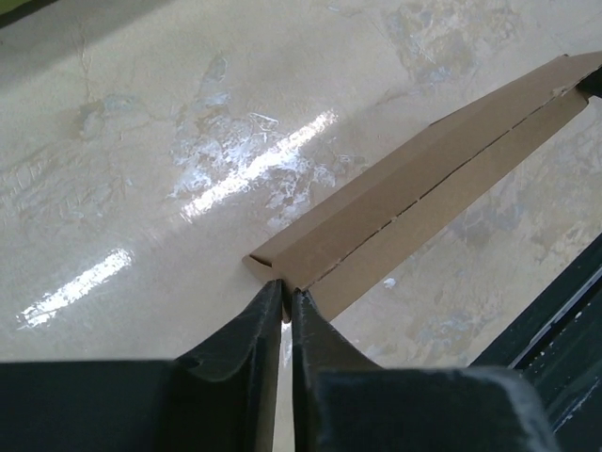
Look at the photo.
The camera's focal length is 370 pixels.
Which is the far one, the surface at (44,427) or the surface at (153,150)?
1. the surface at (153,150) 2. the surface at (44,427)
1.
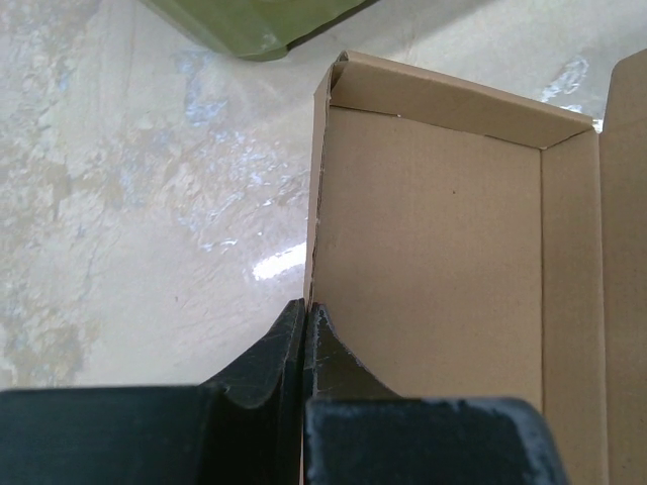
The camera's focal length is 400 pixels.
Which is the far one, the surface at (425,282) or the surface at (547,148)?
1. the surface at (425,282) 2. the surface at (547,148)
2.
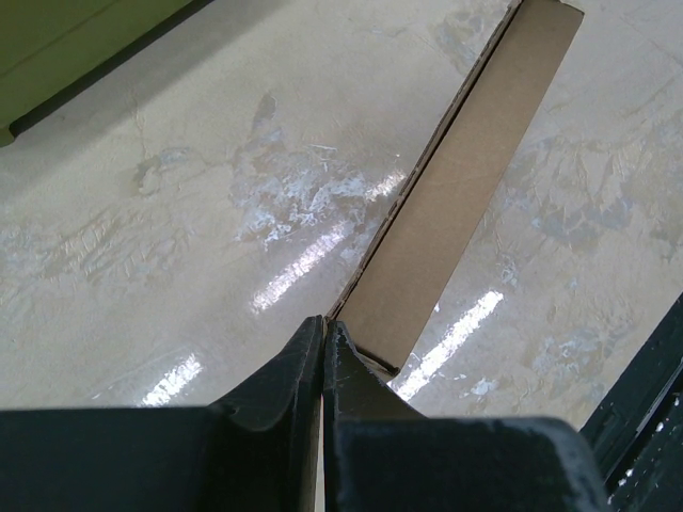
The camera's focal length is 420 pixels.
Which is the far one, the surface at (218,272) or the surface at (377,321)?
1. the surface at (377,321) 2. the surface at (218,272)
2.
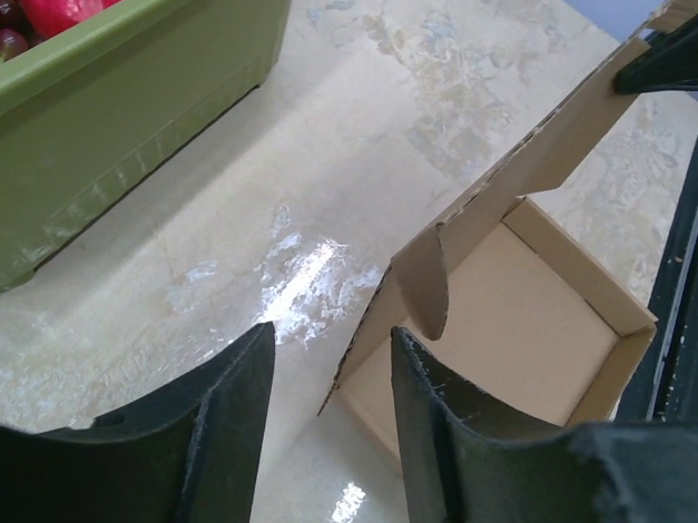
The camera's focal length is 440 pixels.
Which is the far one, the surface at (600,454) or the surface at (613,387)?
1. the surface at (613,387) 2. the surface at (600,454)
1.
